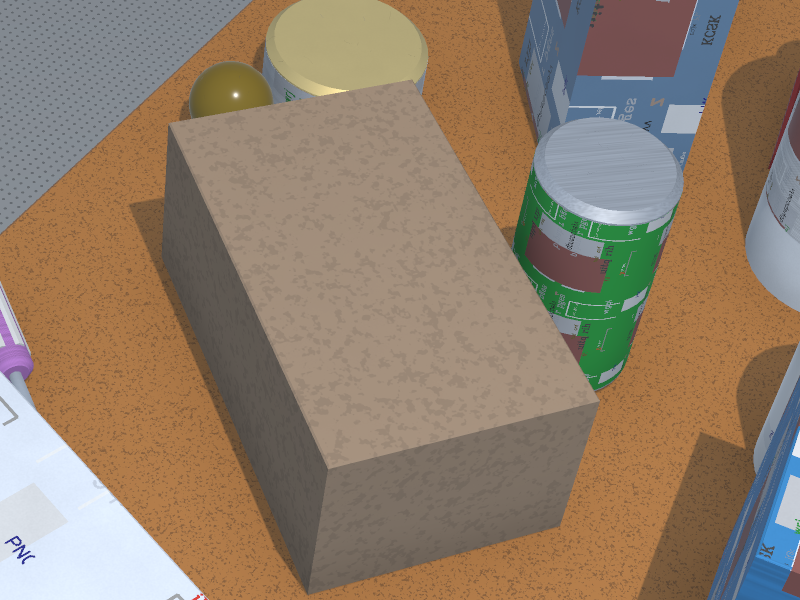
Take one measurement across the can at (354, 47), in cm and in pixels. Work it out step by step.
Real size ≈ 8.5 cm
Endpoints: (264, 53), (425, 43)
Size in the image = √((425 - 264)² + (53 - 43)²) = 161 px
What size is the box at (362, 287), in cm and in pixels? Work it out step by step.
Real size ≈ 22.0 cm
Endpoints: (283, 103), (475, 548)
Size in the image = √((475 - 283)² + (548 - 103)²) = 485 px
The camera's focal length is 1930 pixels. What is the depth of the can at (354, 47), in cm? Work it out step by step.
Distance = focal length × real size / size in the image = 1930 × 8.5 / 161 = 101.9 cm
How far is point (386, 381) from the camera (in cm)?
77.9
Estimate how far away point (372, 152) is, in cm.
86.8
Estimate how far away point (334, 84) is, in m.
0.98
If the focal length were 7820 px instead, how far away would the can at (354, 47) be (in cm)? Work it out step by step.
Distance = focal length × real size / size in the image = 7820 × 8.5 / 161 = 412.9 cm
